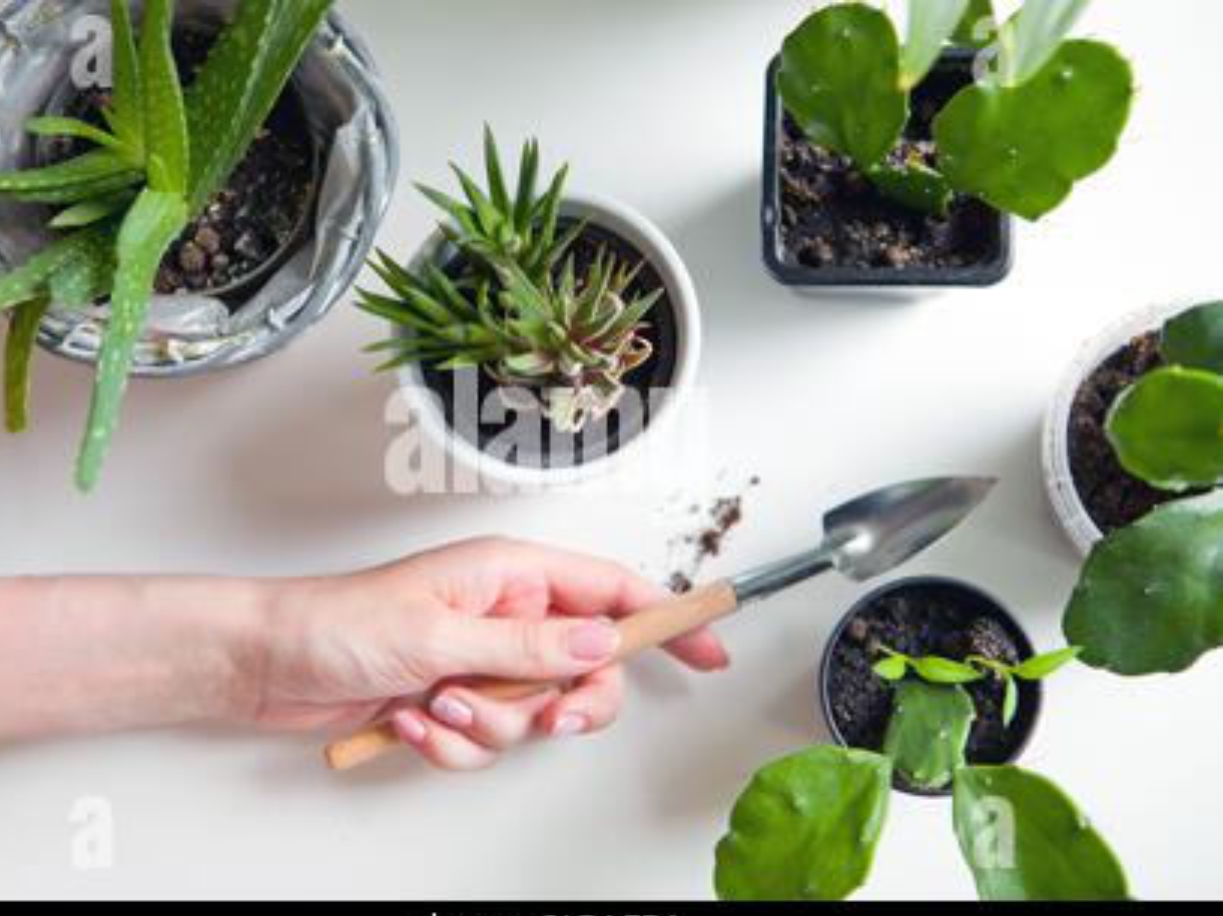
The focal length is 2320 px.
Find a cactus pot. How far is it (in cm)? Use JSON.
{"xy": [602, 442], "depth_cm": 73.7}
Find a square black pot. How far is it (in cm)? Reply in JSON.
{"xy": [869, 274], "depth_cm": 72.0}
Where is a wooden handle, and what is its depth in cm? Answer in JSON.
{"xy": [632, 644], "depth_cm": 74.6}
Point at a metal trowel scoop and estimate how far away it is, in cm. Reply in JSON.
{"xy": [839, 551], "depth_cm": 76.1}
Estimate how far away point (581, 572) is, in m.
0.768
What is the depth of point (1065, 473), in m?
0.742
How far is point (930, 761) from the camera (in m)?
0.712
